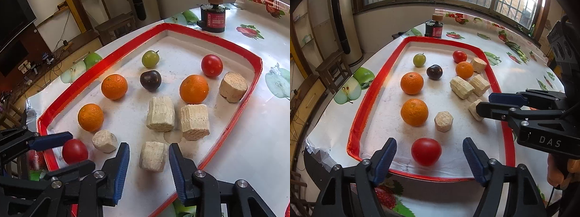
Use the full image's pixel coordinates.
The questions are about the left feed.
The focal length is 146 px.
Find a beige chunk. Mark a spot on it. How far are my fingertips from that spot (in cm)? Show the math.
Where the fingertips would meet: at (149, 149), depth ≈ 12.9 cm
Beige chunk: at (152, 157), depth ≈ 12.4 cm
Ahead = object depth - fingertip depth = 12.4 - 12.9 = -0.5 cm
Right of the fingertips ≈ 0.3 cm
Down from the fingertips ≈ 0.5 cm
Total distance = √(ahead² + right² + down²) = √((-0.5)² + 0.3² + 0.5²) = 0.8 cm
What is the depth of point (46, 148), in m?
0.139
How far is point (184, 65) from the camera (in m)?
0.214
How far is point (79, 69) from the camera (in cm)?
25.5
